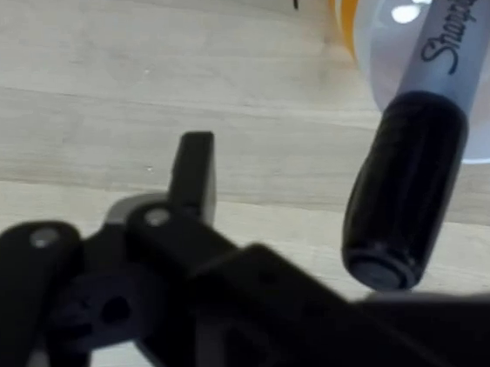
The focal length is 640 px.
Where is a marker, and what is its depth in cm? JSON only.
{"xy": [419, 141], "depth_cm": 15.8}
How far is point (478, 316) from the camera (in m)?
0.093
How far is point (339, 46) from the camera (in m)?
0.261
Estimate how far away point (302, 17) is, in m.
0.255
